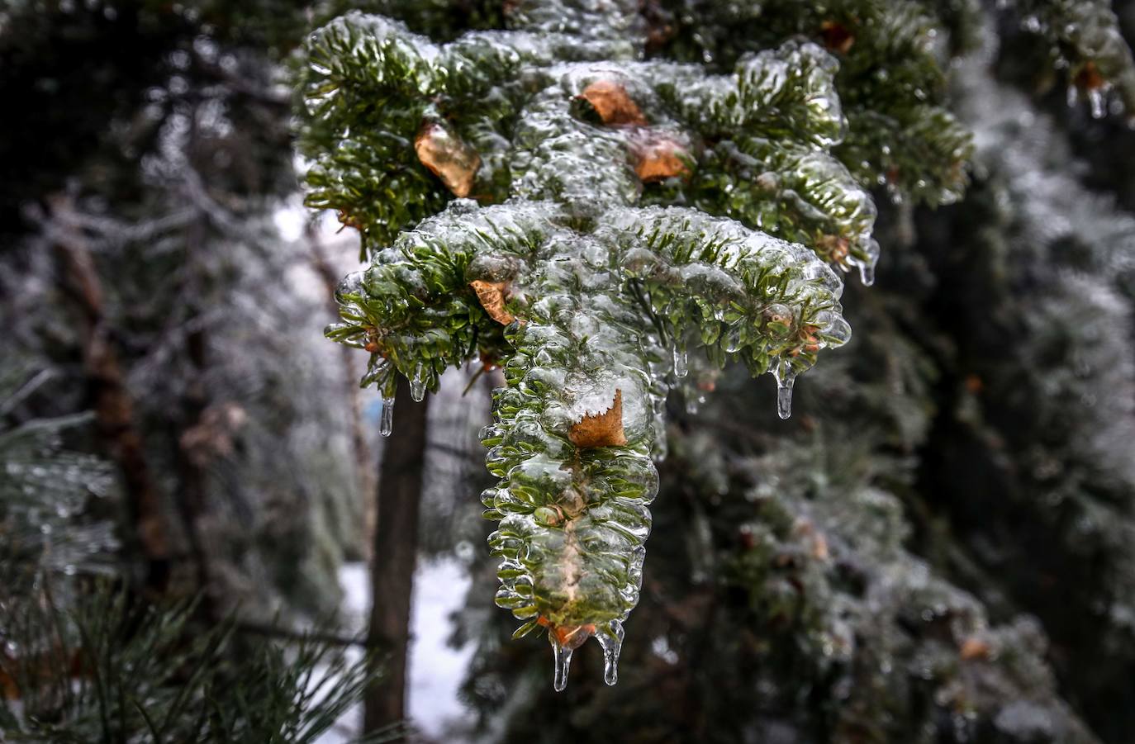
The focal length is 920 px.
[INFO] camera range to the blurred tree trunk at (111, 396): 2.93 m
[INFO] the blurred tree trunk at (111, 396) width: 0.12 m
